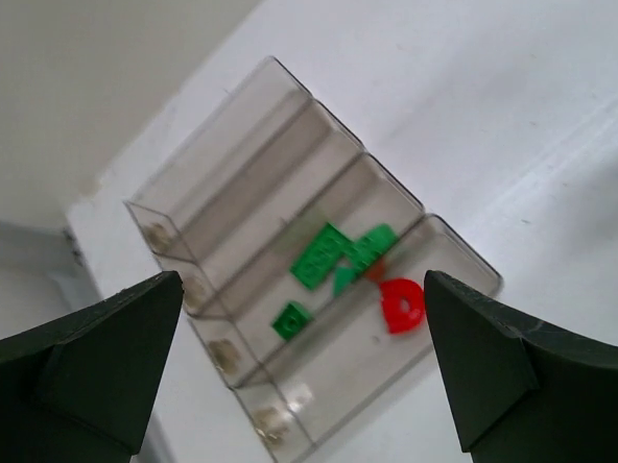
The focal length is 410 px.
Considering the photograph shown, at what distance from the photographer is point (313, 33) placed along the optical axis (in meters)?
0.480

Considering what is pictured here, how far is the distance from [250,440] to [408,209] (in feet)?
0.899

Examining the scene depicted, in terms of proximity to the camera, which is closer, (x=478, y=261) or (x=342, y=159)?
(x=478, y=261)

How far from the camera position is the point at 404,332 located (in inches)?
13.56

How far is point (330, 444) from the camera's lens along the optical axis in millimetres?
367

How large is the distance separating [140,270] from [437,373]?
36.4cm

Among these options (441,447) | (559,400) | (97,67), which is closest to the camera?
(559,400)

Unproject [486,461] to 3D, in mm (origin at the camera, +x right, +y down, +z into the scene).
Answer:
(42, 54, 95)

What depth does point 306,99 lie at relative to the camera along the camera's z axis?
46.2 centimetres

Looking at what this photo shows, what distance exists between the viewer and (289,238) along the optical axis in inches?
16.90

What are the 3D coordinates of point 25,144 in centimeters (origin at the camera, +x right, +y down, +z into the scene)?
(-33.9, -10.4, 49.0)

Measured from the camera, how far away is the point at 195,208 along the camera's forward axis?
1.611 ft

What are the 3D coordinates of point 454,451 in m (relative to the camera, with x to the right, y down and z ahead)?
(0.119, 0.179, 0.326)

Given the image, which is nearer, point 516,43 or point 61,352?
point 61,352

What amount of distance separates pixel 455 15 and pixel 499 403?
42.8 centimetres

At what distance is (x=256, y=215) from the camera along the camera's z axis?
45.4 cm

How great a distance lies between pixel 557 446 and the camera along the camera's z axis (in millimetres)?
67

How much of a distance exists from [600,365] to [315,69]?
1.502ft

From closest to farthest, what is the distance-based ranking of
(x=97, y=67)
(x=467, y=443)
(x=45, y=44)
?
(x=467, y=443) < (x=45, y=44) < (x=97, y=67)

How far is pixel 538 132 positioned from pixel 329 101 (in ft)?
0.691

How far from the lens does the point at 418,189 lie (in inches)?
15.25

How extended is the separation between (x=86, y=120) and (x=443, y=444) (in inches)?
20.90
